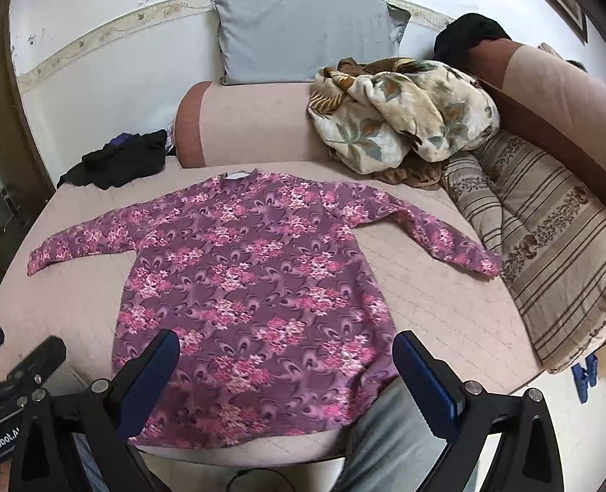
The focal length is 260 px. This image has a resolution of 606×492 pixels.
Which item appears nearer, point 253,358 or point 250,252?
point 253,358

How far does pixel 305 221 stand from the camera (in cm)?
45.4

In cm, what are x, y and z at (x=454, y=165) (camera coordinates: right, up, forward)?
(41.1, 21.8, 58.6)

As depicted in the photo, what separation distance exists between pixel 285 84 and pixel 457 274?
0.62 m

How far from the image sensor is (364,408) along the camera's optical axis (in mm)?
265

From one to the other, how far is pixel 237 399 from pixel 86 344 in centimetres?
29.1

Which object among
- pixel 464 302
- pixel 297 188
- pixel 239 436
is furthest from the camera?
pixel 297 188

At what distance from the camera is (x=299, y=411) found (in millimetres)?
266

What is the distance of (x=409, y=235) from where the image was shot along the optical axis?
46.0 centimetres

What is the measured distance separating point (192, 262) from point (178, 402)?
22.6 centimetres

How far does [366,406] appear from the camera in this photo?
265 millimetres

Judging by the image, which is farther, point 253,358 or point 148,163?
point 148,163

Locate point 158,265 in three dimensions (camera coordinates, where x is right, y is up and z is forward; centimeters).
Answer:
(-24.8, -3.3, 39.4)

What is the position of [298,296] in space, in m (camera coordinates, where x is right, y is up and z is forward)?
(-0.006, -0.072, 0.366)

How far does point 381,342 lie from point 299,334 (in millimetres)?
109

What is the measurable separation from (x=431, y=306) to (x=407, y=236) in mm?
145

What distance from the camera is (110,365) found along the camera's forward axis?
0.28 meters

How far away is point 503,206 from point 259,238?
54.3cm

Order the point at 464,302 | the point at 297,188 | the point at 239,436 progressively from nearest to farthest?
the point at 239,436 → the point at 464,302 → the point at 297,188

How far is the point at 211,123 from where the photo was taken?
0.64 meters

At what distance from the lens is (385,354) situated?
29.8 cm

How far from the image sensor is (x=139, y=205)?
478mm
